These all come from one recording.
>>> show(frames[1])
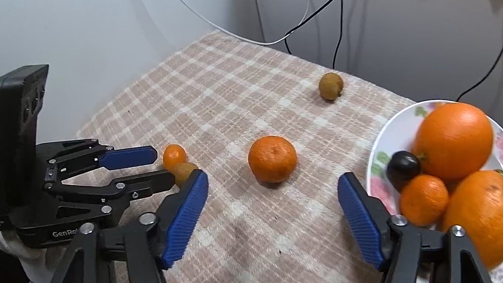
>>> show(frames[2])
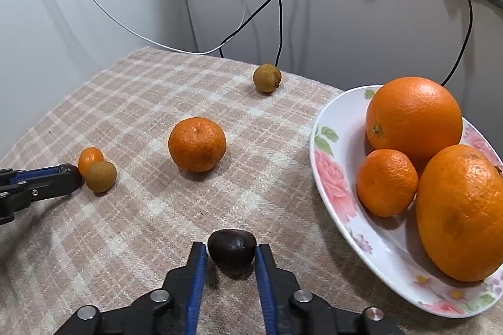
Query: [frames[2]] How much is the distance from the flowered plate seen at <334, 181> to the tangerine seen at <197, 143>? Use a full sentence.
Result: The vector from the flowered plate seen at <334, 181> to the tangerine seen at <197, 143> has a length of 8.5 cm.
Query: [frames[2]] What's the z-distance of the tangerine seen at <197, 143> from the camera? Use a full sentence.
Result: The depth at the tangerine seen at <197, 143> is 15.0 cm.
